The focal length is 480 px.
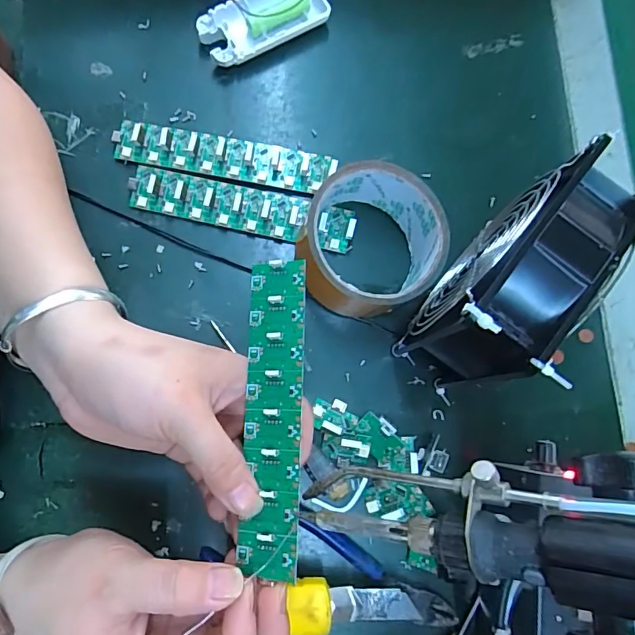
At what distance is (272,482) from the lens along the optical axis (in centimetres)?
23.4

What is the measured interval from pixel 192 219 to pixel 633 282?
12.12 inches

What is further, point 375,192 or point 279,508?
point 375,192

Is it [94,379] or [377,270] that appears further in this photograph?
[377,270]

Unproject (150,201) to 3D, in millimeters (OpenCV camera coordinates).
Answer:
(-119, -82, 335)

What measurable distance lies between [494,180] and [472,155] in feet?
0.081

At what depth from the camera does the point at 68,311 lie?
232mm

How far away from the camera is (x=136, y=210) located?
1.103 feet

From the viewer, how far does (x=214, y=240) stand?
1.117 feet

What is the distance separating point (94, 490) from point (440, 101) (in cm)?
36.7

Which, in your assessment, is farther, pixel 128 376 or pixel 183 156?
pixel 183 156

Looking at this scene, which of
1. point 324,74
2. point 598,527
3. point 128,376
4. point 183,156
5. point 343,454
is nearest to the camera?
point 598,527

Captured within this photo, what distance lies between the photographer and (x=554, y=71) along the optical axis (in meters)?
0.387

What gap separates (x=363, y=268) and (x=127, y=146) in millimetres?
190

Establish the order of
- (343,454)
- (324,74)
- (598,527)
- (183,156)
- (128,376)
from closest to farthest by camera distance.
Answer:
(598,527), (128,376), (343,454), (183,156), (324,74)

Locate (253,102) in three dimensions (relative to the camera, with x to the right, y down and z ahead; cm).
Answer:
(-4.9, -16.0, 36.5)

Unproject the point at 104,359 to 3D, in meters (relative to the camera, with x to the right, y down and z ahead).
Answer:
(-0.100, 0.020, 0.218)

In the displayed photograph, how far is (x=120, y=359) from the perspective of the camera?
21.9cm

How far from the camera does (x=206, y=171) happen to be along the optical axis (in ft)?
1.124

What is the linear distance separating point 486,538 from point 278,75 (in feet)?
1.126

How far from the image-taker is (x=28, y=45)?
0.353 m

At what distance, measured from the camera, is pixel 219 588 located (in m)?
0.206

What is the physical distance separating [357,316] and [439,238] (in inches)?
2.88
